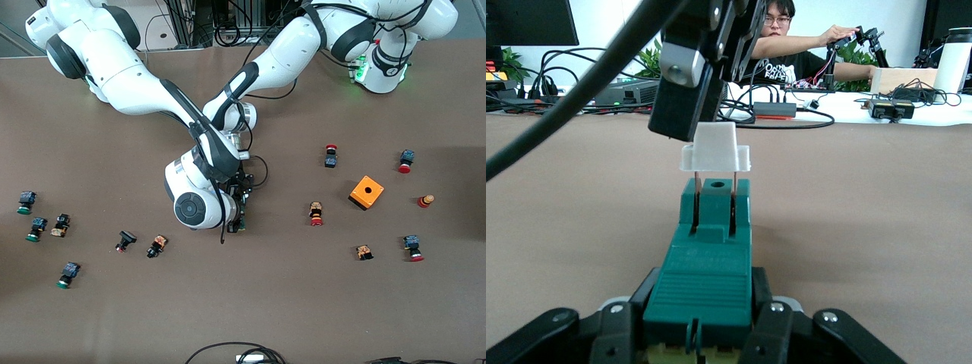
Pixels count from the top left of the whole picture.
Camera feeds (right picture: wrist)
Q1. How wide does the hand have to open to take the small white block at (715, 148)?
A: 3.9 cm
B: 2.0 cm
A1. A

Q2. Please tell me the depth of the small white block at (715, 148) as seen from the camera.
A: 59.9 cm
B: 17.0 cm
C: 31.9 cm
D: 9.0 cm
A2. B

